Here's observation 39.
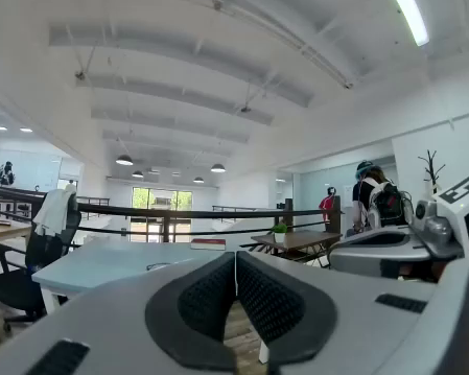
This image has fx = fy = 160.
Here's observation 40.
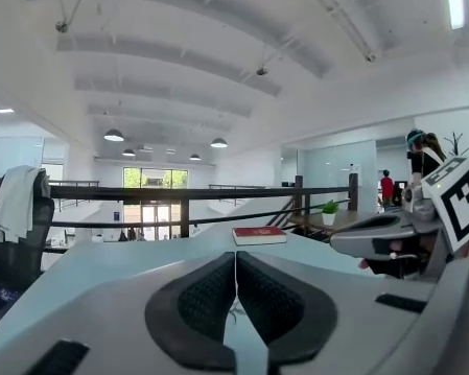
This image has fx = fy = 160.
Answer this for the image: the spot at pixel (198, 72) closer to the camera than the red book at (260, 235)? No
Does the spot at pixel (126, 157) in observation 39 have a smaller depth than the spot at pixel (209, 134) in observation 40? Yes
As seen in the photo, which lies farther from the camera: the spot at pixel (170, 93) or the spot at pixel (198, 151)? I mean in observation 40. The spot at pixel (198, 151)
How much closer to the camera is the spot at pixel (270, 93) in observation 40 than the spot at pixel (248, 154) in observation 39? 2.00 metres
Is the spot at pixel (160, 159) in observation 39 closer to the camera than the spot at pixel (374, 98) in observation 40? No
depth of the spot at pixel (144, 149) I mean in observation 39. 5.96 metres
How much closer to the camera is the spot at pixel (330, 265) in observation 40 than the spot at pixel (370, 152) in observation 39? 2.96 metres
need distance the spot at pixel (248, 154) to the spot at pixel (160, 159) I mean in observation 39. 3.82 metres
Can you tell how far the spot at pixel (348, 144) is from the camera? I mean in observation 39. 2.85 metres
